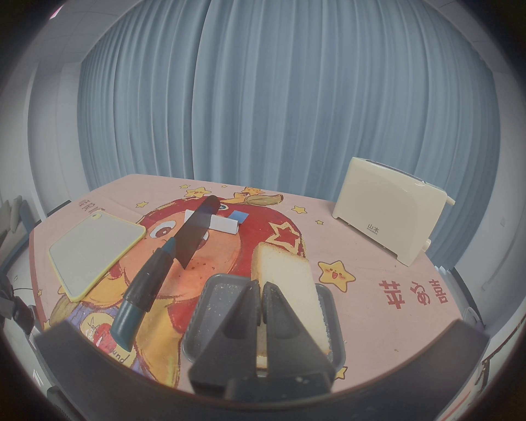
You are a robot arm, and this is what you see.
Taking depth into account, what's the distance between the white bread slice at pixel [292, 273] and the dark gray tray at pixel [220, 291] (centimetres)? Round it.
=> That's roughly 10 cm.
